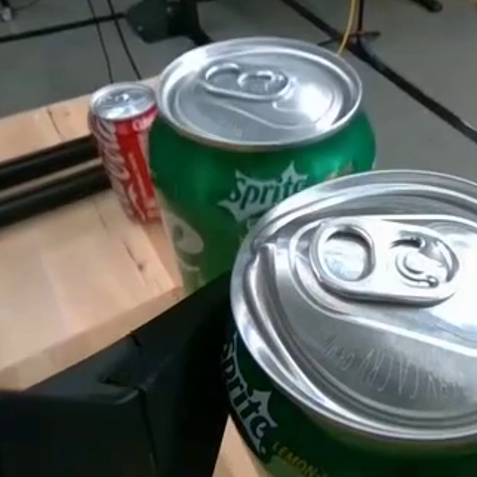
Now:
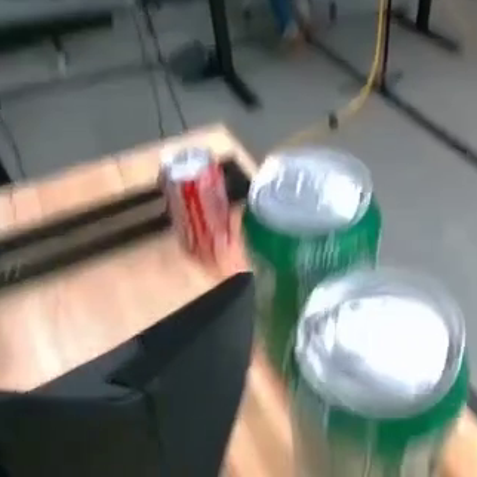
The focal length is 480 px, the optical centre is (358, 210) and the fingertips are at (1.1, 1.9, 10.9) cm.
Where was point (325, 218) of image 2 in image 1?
[286, 125]
